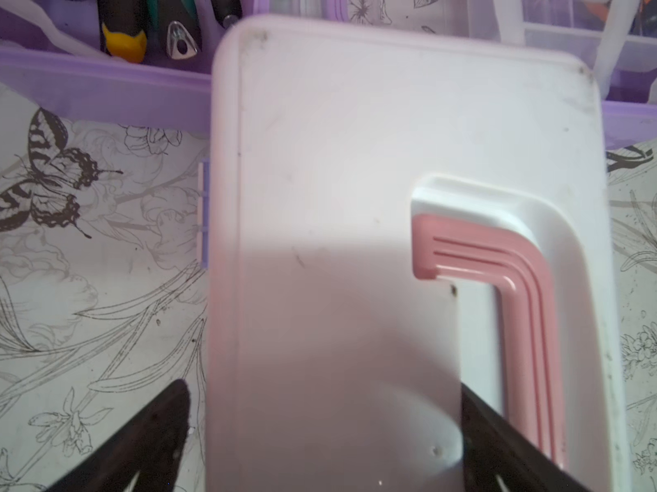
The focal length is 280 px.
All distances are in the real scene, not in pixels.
the point at [72, 30] to the point at [189, 206] straight line: 136mm
range to the point at [72, 30]: 179mm
the point at [401, 237] / the point at [320, 83] distance: 50mm
range to the point at [449, 376]: 83mm
the point at [65, 146] z distance from camera: 179mm
closest between the point at [279, 203] and the point at [189, 206]: the point at [279, 203]
